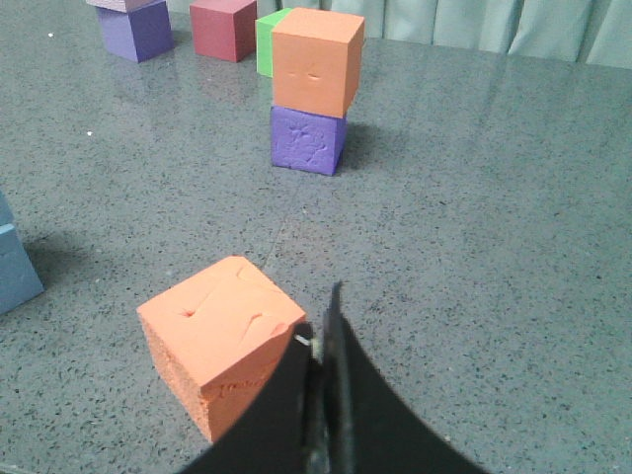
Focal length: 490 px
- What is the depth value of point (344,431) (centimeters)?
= 7.2
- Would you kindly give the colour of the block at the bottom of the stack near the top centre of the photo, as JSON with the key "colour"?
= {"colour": "purple"}
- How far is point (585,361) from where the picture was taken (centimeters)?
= 30.2
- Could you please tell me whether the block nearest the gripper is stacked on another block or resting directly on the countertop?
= Resting directly on the countertop
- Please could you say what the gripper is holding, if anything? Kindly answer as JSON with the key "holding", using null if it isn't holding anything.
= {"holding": null}
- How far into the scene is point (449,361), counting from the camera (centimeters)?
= 29.8
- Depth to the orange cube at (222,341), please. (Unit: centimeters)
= 23.3
